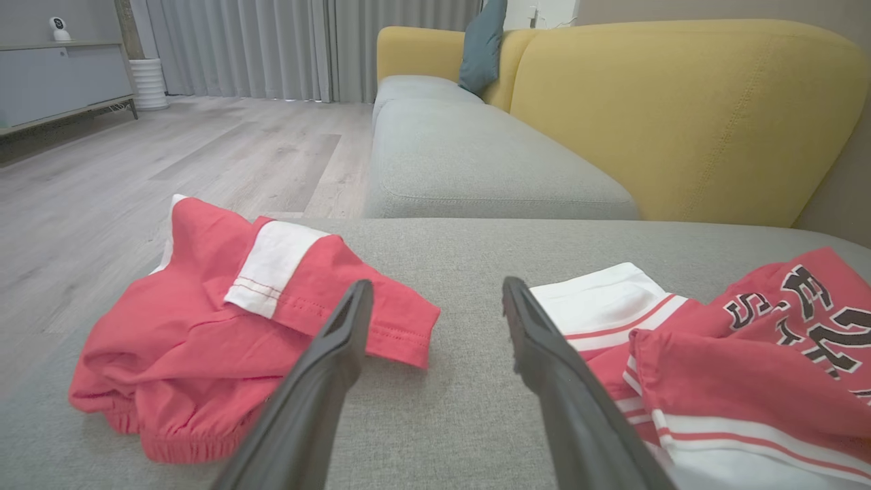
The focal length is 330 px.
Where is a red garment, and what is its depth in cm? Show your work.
Location: (198, 342)
Edges: (187, 462), (329, 235)
Size in pixels = sqrt((329 - 187)**2 + (462 - 235)**2) = 268 px
Actual size ~ 14.7 cm
Depth = focal length * actual size / size in pixels = 330 * 14.7 / 268 = 18.1 cm
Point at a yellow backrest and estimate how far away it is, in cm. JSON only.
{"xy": [705, 107], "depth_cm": 58.2}
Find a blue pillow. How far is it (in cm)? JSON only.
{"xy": [482, 43], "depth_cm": 168.0}
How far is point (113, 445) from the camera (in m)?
0.179
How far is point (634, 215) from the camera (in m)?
0.689
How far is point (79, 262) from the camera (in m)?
0.900
